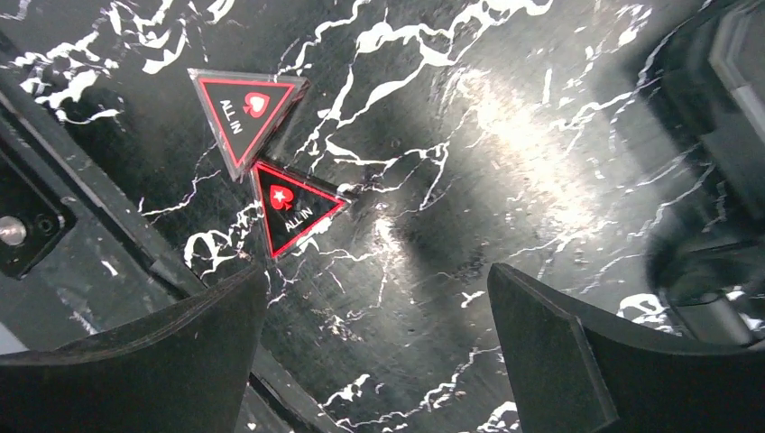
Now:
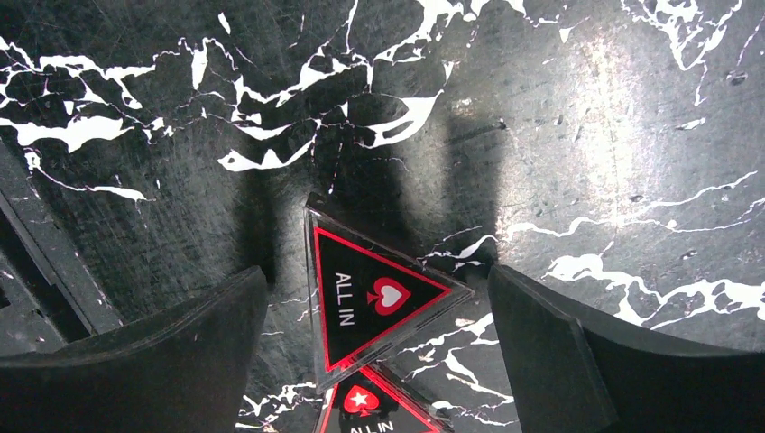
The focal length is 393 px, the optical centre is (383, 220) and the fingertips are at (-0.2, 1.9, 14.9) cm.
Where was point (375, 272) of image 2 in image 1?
[243, 92]
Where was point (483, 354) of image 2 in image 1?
[350, 133]
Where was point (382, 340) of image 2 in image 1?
[265, 135]
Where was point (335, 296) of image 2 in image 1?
[224, 116]
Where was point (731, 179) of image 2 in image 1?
out of view
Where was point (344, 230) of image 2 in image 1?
[217, 74]
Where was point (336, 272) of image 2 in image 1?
[220, 101]
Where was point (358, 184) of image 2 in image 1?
[217, 46]
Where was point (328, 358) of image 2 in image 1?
[235, 158]
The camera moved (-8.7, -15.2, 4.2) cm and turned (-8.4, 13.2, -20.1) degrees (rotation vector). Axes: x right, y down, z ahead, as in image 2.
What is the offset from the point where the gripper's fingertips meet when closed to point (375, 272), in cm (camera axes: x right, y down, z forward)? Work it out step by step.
In image 1: (243, 92)
Lens distortion: small
Without the rotation = (243, 92) rotated by (8.4, -13.2, 20.1) degrees = (193, -60)
Shift in y = -60 - 272 = -332 px
Pixels from centre = -60 - 220 = -280 px
Depth = (focal length * move down - pixels from centre * move ahead) / shift = (393 * (-15.2) - (-280) * 4.2) / (-332) = (-5973.6 - (-1176)) / (-332) = -4797.6 / (-332) = 14.5 cm
Right of the camera = (x - centre x) * depth / focal length = (375 - 383) * 14.5 / 393 = -0.3 cm
Down from the camera = (y - centre y) * depth / focal length = (272 - 220) * 14.5 / 393 = 1.9 cm
From the fingertips = (right, down, depth) - fingertips = (-0.3, 1.9, 14.5) - (-0.2, 1.9, 14.9) = (-0.1, 0.0, -0.4) cm
If I closed now, would that point be between the fingertips? yes
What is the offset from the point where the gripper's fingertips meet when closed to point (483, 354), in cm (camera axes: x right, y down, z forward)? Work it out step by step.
In image 1: (350, 133)
Lens distortion: small
Without the rotation = (350, 133) rotated by (8.4, -13.2, 20.1) degrees = (299, 43)
Shift in y = 43 - 354 = -311 px
Pixels from centre = 43 - 220 = -177 px
Depth = (focal length * move down - pixels from centre * move ahead) / shift = (393 * (-15.2) - (-177) * 4.2) / (-311) = (-5973.6 - (-743.4)) / (-311) = -5230.2 / (-311) = 16.8 cm
Right of the camera = (x - centre x) * depth / focal length = (483 - 383) * 16.8 / 393 = 4.3 cm
Down from the camera = (y - centre y) * depth / focal length = (354 - 220) * 16.8 / 393 = 5.7 cm
From the fingertips = (right, down, depth) - fingertips = (4.3, 5.7, 16.8) - (-0.2, 1.9, 14.9) = (4.5, 3.8, 1.9) cm
If I closed now, would that point be between the fingertips? no
